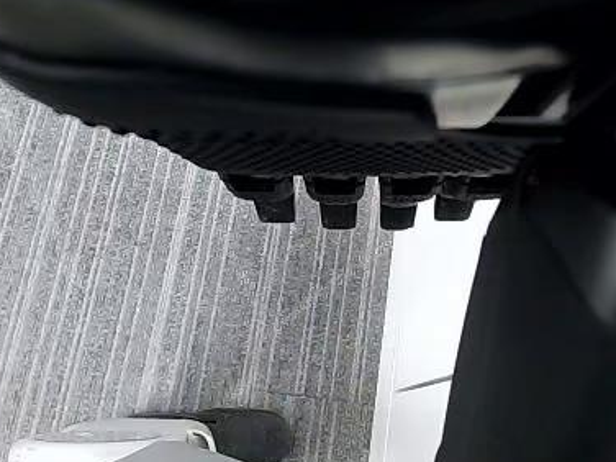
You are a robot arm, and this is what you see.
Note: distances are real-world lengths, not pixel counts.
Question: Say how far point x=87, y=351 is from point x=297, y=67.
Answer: 0.613 meters.

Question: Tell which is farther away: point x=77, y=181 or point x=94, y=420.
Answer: Point x=77, y=181.

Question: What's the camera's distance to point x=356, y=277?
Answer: 0.637 meters.

